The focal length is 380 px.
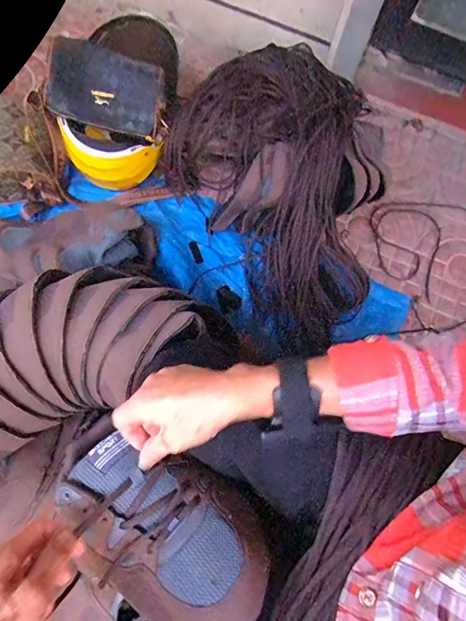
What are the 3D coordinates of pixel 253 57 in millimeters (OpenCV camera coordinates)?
(44, -551, 828)

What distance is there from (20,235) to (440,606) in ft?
2.511

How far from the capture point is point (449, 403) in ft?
0.894

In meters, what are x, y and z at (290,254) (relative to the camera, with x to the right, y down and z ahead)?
(0.121, -0.119, 0.805)

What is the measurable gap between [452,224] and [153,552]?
962 mm

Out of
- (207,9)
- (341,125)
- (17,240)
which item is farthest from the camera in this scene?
(207,9)

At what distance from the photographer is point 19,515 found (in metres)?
0.424

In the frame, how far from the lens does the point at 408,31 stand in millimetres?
987

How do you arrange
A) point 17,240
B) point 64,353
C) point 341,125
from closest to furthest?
1. point 64,353
2. point 17,240
3. point 341,125

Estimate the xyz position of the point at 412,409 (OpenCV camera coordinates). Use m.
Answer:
(0.131, 0.072, 0.277)

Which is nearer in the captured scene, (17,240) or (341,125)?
(17,240)

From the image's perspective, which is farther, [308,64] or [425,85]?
[425,85]

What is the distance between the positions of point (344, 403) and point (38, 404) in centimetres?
31.5

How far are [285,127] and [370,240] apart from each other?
330 millimetres

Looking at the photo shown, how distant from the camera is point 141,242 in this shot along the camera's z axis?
805 millimetres

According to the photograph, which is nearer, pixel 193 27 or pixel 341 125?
pixel 341 125

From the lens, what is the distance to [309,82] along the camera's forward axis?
0.817m

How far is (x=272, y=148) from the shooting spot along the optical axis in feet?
2.635

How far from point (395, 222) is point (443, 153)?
0.238m

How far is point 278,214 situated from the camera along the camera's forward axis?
784 mm

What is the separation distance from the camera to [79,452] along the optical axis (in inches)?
15.52

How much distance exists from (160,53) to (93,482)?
833mm

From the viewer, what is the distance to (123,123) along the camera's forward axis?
78.4 centimetres
